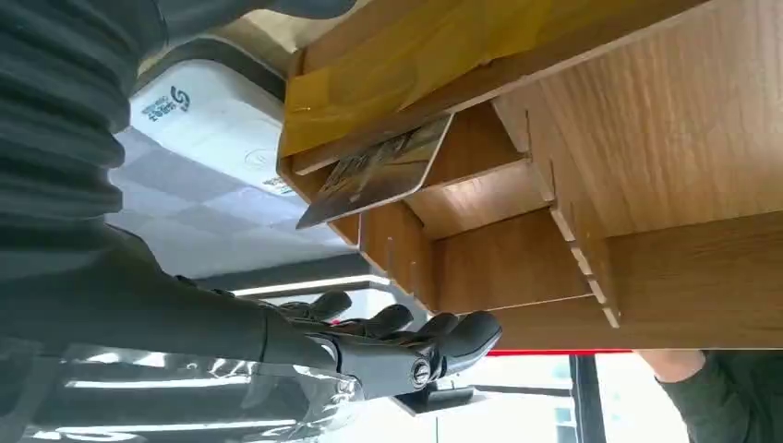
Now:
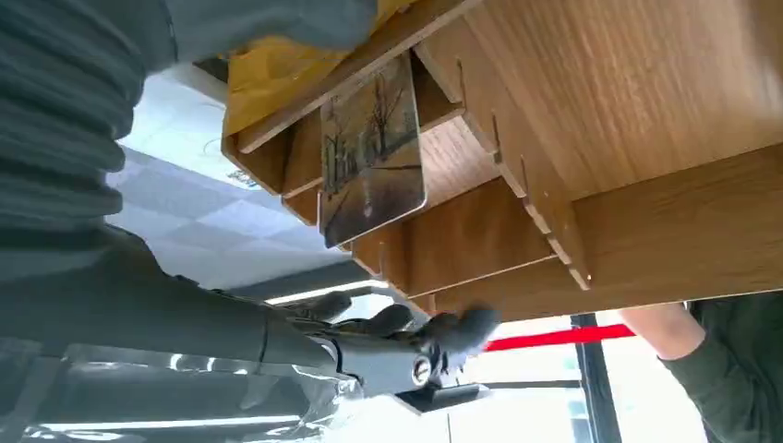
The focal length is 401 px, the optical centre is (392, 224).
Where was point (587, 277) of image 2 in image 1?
[618, 314]
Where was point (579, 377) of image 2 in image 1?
[570, 386]
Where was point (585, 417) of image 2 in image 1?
[572, 425]
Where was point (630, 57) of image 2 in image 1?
[688, 113]
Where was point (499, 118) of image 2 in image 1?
[555, 163]
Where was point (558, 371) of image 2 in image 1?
[550, 380]
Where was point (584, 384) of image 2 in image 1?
[575, 393]
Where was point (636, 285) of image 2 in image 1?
[667, 328]
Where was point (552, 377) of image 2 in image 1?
[544, 385]
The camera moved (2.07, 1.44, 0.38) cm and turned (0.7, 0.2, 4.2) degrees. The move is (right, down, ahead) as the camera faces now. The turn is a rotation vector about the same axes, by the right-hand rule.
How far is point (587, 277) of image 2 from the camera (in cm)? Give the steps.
Same point in image 1: (618, 314)
Lens distortion: small
With the camera's turn undone = (618, 314) rotated by (-0.7, -0.2, -4.2) degrees = (623, 302)
Parallax in x = 623 - 587 = 36 px
Pixels from centre = 623 - 392 = 231 px
Depth = (focal length * move right - pixels from centre * move ahead) / parallax = (401 * 2.07 - 231 * 0.38) / 36 = (830.07 - 87.78) / 36 = 742.29 / 36 = 20.6 cm
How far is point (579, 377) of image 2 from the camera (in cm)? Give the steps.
Same point in image 1: (570, 386)
Lens distortion: small
With the camera's turn undone = (570, 386) rotated by (-0.7, -0.2, -4.2) degrees = (581, 378)
Parallax in x = 581 - 579 = 2 px, too small to triangulate
Depth by eye: about 304.8 cm
